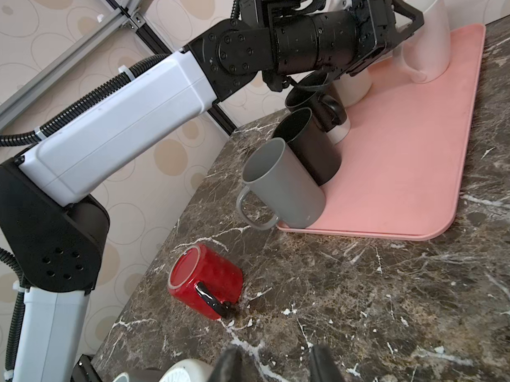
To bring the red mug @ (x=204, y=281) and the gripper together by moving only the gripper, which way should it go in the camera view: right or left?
left
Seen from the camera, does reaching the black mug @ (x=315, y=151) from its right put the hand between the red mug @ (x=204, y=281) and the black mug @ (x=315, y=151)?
no
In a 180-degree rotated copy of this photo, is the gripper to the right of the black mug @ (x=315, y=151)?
yes
